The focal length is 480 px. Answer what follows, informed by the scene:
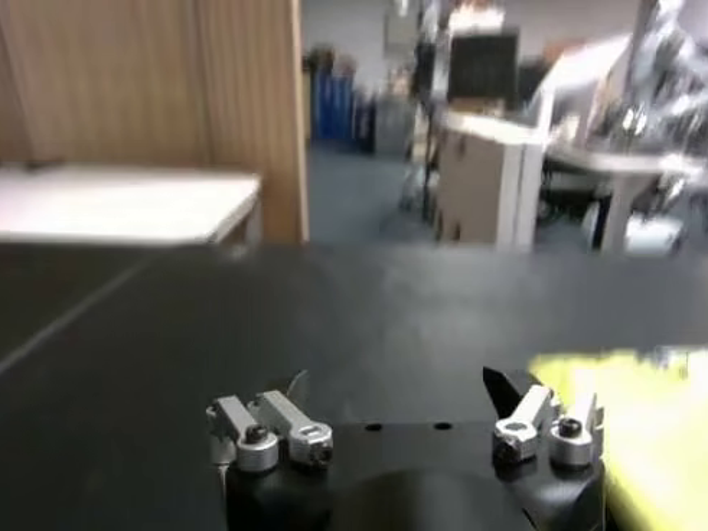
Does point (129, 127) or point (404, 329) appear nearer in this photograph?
point (404, 329)

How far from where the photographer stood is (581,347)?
387 mm

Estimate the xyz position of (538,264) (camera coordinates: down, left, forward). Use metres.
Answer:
(-0.001, -0.208, 0.521)

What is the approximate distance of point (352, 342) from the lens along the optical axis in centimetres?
40.0

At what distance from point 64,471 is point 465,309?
326 mm

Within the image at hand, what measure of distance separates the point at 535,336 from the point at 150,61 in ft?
4.581

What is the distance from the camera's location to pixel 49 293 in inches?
18.61

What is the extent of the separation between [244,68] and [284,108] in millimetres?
186

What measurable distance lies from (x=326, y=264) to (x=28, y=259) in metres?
0.326

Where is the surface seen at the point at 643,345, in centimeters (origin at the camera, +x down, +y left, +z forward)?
(6.8, -24.6, 38.6)

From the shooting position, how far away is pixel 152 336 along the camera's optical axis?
0.410 metres

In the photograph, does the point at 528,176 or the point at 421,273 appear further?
the point at 528,176

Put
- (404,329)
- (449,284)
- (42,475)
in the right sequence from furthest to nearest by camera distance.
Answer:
(449,284), (404,329), (42,475)

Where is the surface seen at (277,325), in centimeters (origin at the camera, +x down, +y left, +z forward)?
(5.3, 6.7, 42.4)

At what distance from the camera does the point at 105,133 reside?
1.278 meters

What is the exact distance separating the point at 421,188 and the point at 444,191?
4.560ft

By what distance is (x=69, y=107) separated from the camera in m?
1.419

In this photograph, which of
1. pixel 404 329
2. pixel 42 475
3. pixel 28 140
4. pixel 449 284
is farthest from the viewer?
pixel 28 140

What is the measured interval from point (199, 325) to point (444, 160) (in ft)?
5.031

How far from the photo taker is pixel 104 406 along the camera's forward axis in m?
0.338

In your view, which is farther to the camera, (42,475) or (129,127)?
(129,127)

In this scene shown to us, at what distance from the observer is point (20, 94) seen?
1.386 metres

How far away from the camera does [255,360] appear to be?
382mm
